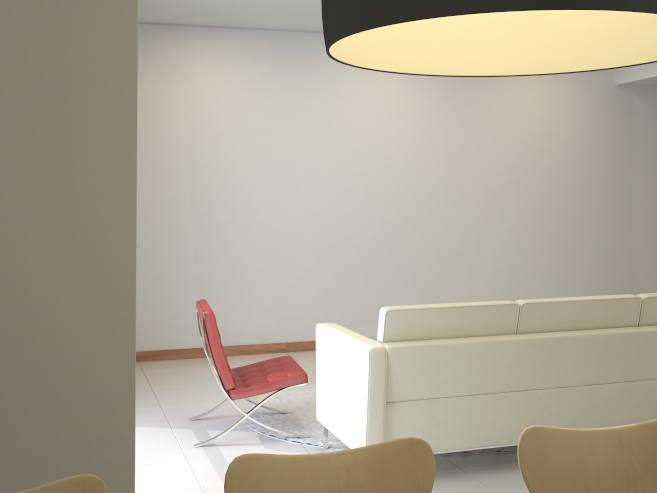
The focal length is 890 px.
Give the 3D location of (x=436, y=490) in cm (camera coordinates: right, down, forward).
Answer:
(55, 123, 468)

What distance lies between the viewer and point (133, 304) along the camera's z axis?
2.69 metres

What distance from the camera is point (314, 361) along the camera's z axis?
836 cm

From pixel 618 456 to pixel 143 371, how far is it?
6.13 m

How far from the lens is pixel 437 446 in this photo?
4.80m

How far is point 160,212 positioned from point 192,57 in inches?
60.0

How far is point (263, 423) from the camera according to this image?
6.06m

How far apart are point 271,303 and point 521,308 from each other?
14.0ft

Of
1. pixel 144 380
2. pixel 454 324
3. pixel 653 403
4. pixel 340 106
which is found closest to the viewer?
pixel 454 324

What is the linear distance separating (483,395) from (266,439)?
1556mm

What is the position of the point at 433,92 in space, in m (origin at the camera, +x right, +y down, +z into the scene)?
(1.11, -1.62, 9.21)

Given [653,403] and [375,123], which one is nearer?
[653,403]

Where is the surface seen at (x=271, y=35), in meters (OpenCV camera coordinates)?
(-0.57, -2.10, 8.68)

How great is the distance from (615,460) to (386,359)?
225 centimetres

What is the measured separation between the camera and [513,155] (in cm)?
951

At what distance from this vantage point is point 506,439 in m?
4.91

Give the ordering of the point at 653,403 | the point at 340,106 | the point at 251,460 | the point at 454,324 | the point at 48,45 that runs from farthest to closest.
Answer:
the point at 340,106
the point at 653,403
the point at 454,324
the point at 48,45
the point at 251,460

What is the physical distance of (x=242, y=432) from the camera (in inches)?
231

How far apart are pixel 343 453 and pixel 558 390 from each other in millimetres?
2985

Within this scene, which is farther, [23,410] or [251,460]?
[23,410]

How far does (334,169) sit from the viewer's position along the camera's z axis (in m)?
8.93

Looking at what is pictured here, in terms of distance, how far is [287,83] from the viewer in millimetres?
8747

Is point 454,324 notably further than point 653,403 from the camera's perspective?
No
